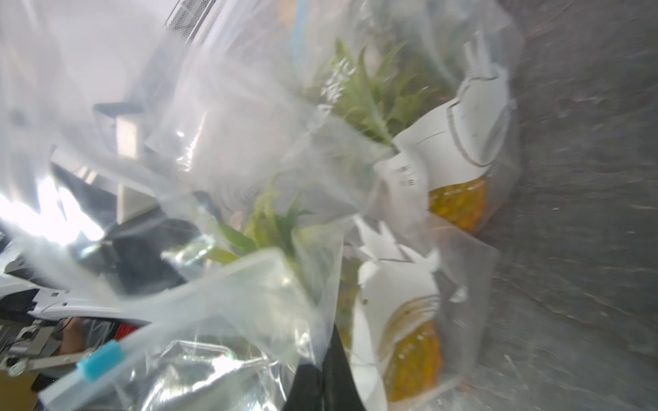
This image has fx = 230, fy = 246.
Measured from the camera, the closer of the point at (352, 395) and the point at (594, 63) is the point at (352, 395).
From where the picture was taken, the point at (495, 387) is about twenty centimetres away.
In this image, the depth of the point at (493, 340) is roughly twenty-one centimetres.
When the point at (571, 298) and the point at (550, 46) are compared by distance to the camera, the closer is the point at (571, 298).
The distance of the point at (571, 298) from the point at (493, 340) is about seven centimetres.
The point at (493, 361) has a depth from the camera of twenty-one centimetres.
The distance of the point at (352, 395) from the point at (493, 361) is about twenty-three centimetres.
